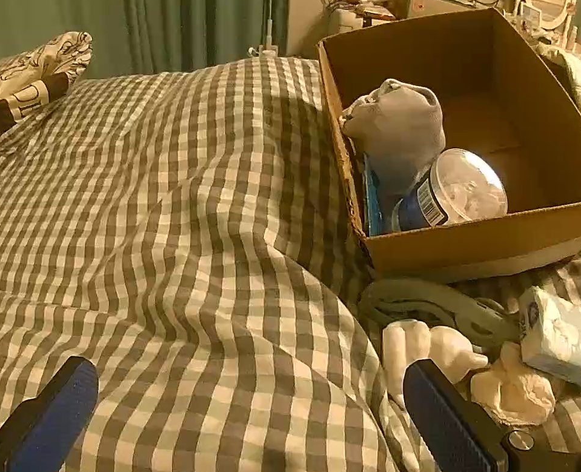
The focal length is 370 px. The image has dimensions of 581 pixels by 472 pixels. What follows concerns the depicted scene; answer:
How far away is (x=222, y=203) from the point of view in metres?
0.266

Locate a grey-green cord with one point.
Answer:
(434, 308)

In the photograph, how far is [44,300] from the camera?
255mm

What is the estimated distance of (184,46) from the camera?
75.63 inches

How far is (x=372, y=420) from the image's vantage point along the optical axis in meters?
0.170

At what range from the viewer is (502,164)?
30.8cm

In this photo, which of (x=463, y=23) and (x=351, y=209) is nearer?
(x=351, y=209)

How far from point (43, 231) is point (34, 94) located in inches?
7.59

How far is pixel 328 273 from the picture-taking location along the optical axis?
0.851ft

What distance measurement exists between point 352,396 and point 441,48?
1.035ft

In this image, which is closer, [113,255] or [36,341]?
[36,341]

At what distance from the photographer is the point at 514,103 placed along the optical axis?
307 millimetres

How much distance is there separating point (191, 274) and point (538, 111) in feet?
1.038

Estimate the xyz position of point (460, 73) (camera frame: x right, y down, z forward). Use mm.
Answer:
(177, -167, 328)

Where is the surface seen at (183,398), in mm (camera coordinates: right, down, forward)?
(-49, 77, 158)

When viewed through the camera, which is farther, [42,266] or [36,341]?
[42,266]

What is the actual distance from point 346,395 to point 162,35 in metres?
2.225

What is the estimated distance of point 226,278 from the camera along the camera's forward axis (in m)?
0.240

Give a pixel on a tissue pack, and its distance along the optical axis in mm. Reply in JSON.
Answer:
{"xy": [561, 338], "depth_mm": 170}
